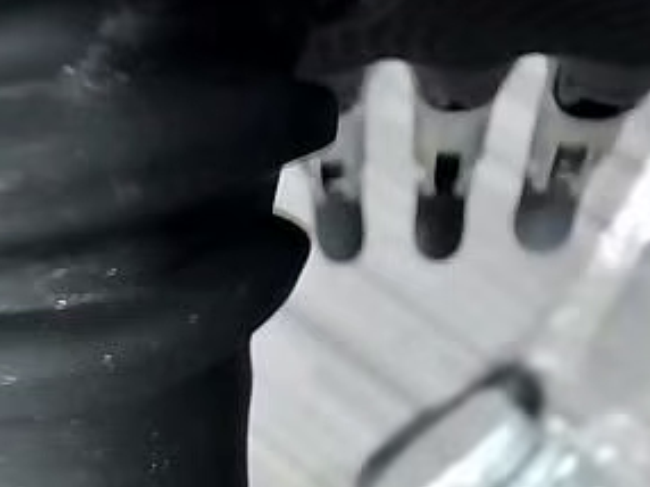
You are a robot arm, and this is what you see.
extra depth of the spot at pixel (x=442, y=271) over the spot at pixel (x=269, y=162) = 54.3cm
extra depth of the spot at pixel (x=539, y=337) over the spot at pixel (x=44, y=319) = 52.7cm
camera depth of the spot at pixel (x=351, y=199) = 17.9cm
